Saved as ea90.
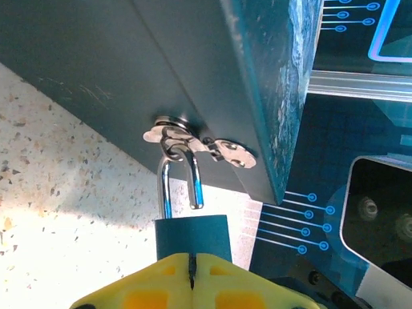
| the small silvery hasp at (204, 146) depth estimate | 9.7 cm |
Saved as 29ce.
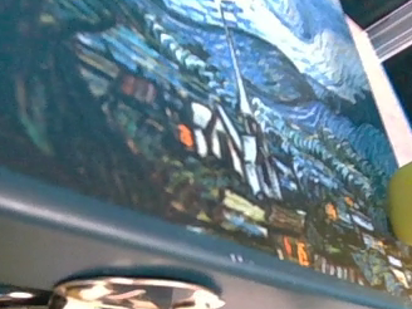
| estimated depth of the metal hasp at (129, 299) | 5.5 cm |
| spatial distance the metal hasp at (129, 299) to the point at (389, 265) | 5.4 cm |
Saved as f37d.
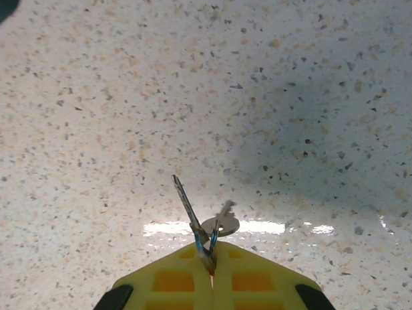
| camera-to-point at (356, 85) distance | 10.0 cm |
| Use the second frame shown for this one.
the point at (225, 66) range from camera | 7.3 cm |
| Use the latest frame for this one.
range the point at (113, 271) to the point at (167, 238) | 4.5 cm |
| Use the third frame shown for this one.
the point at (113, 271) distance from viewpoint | 15.5 cm |
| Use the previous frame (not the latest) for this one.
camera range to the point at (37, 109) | 4.4 cm |
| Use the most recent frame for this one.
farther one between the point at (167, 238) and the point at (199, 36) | The point at (167, 238) |
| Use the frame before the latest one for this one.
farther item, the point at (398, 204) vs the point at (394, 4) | The point at (394, 4) |
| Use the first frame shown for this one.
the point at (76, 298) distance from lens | 13.7 cm |
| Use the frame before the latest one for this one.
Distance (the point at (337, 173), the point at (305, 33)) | 3.7 cm |
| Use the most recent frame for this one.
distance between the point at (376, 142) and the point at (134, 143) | 10.8 cm |
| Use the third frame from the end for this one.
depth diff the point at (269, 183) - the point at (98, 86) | 3.7 cm |
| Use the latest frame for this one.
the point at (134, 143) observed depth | 13.3 cm |
